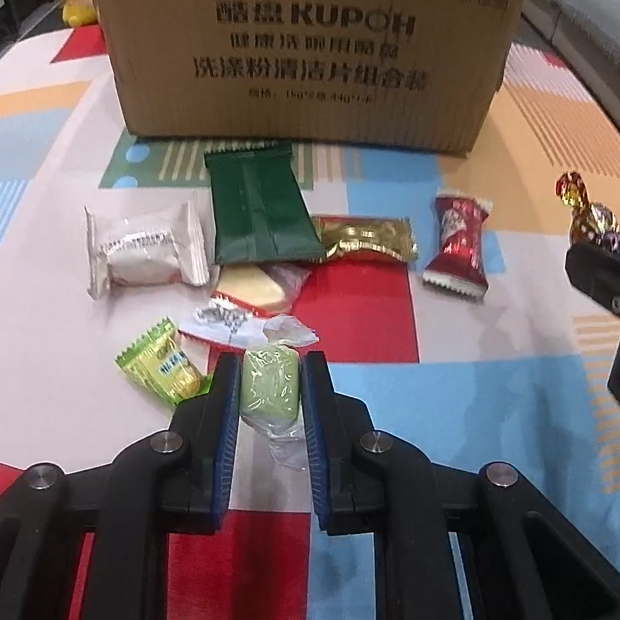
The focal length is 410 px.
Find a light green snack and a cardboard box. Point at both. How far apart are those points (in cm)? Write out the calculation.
Light green snack: pixel (268, 373), depth ~ 11.7 cm
Cardboard box: pixel (258, 15), depth ~ 18.8 cm
Gap across the image ~ 15.9 cm
Depth gap = 18.8 - 11.7 = 7.1 cm
Total distance = sqrt(gap across the image**2 + depth gap**2) = sqrt(15.9**2 + 7.1**2) = 17.4 cm
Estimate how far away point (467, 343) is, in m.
0.185
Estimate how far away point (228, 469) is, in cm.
8.1
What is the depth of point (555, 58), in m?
0.374
